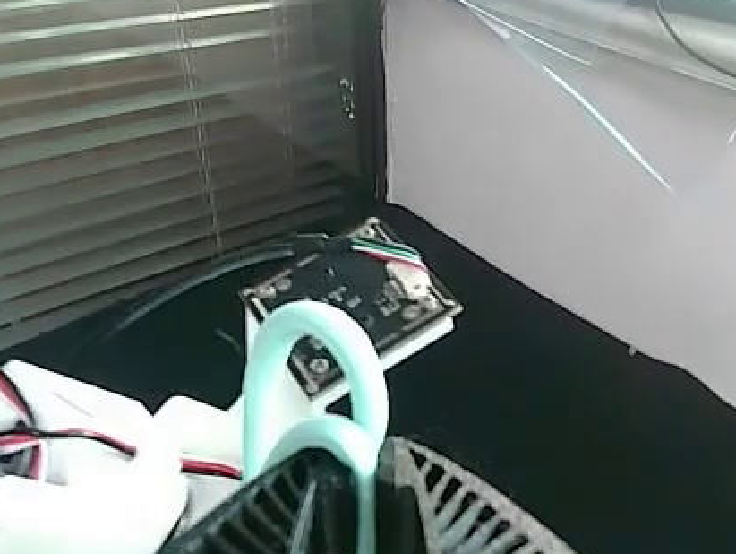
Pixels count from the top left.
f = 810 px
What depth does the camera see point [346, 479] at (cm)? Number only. 12.6
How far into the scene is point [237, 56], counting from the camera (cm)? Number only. 74.0
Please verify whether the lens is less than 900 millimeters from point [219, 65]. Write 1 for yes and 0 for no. 1
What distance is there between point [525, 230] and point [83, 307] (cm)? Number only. 40.6
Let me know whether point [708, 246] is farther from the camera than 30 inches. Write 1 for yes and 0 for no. 0
